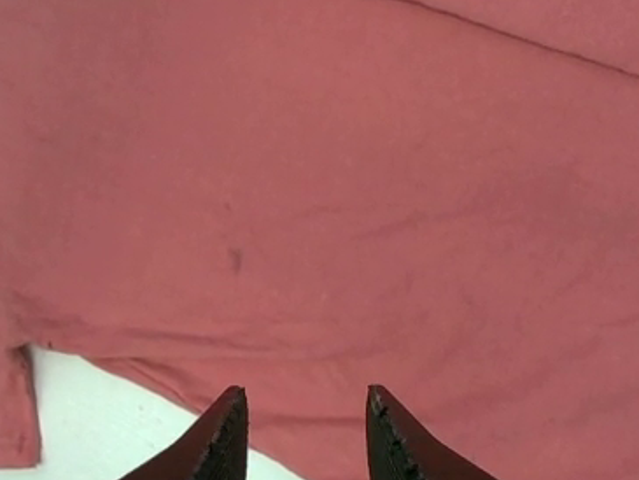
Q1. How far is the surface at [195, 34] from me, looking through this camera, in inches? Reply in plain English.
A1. In camera coordinates, the surface at [195, 34] has a depth of 14.6 inches.

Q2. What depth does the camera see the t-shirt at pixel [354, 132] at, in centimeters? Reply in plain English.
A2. Looking through the camera, the t-shirt at pixel [354, 132] is about 34.4 centimeters away.

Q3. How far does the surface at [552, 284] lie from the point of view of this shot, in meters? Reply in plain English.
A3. In this image, the depth of the surface at [552, 284] is roughly 0.313 meters.

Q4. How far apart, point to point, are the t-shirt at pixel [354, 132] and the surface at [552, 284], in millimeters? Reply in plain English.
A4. Straight-line distance, the t-shirt at pixel [354, 132] to the surface at [552, 284]: 119 millimeters.

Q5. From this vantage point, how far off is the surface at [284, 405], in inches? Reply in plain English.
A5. The surface at [284, 405] has a depth from the camera of 14.5 inches.

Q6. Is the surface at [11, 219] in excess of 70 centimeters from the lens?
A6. No

